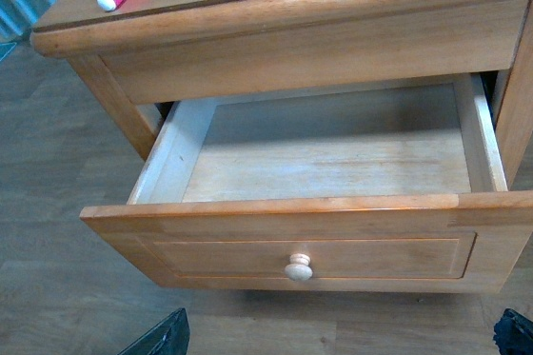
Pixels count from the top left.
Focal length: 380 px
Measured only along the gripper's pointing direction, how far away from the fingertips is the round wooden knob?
20.5 centimetres
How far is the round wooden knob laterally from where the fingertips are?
1.4 centimetres left
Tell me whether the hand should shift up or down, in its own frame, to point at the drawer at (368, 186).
down
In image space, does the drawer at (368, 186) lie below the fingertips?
no
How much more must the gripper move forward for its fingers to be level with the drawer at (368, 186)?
31.1 centimetres
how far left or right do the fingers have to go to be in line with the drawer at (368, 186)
6.0 centimetres right
